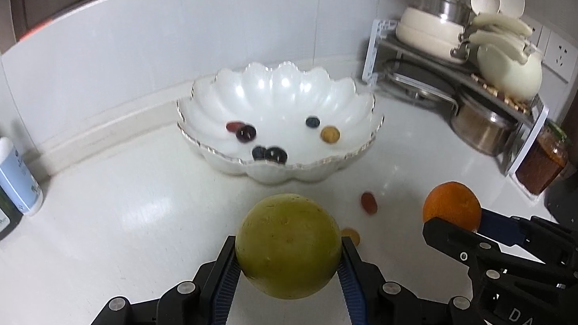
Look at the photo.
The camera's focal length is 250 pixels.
(1) If the arm drove the camera straight at either of the yellow-green round fruit at (287,240) or the blueberry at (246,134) at the same speed, which would leave more time to stop before impact?
(a) the blueberry
(b) the yellow-green round fruit
Solution: (a) the blueberry
(2) If the photo is trimmed a little at a time from the bottom, which of the yellow-green round fruit at (287,240) or the blueberry gets cut off first?
(a) the yellow-green round fruit
(b) the blueberry
Solution: (a) the yellow-green round fruit
(3) Applying a synthetic depth-of-field filter focused right near the lens, which would lose less detail, the blueberry or the yellow-green round fruit at (287,240)?
(a) the blueberry
(b) the yellow-green round fruit
Solution: (b) the yellow-green round fruit
